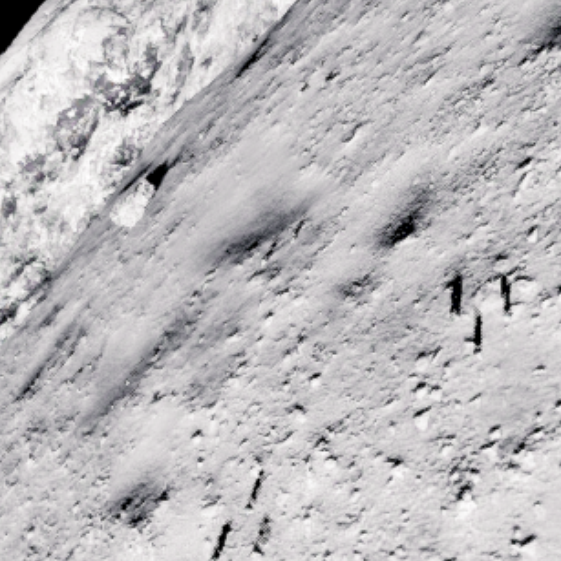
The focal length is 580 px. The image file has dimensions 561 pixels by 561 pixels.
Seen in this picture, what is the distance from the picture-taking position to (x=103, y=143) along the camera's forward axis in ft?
29.4

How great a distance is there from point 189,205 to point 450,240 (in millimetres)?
3190

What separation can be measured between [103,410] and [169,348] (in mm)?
810

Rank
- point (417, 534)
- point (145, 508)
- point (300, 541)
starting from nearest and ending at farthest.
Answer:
point (417, 534), point (300, 541), point (145, 508)

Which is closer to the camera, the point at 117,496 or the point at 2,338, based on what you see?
the point at 117,496

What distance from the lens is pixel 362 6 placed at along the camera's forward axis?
5017 mm

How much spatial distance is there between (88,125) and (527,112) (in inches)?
308

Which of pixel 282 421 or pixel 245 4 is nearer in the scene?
pixel 282 421

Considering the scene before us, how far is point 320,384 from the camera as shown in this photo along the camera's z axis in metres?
2.96

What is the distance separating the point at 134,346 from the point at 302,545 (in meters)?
2.71

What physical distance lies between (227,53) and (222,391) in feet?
16.6

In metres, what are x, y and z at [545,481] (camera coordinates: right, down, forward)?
(0.92, 0.70, 1.88)

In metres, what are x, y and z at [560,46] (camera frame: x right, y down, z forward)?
(1.40, -1.13, 3.06)

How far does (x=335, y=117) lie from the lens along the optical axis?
4.37 meters

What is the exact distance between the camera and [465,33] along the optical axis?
12.3 ft

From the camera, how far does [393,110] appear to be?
12.7 feet

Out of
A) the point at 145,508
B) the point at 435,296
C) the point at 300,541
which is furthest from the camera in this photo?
the point at 145,508

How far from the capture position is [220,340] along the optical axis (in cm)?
389

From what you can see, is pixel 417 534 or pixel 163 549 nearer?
pixel 417 534

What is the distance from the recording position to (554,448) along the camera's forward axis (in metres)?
1.92

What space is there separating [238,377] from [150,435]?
0.85 meters

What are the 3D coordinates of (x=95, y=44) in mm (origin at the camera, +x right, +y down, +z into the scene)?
(-2653, -3318, 9580)

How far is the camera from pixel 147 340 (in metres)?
4.67
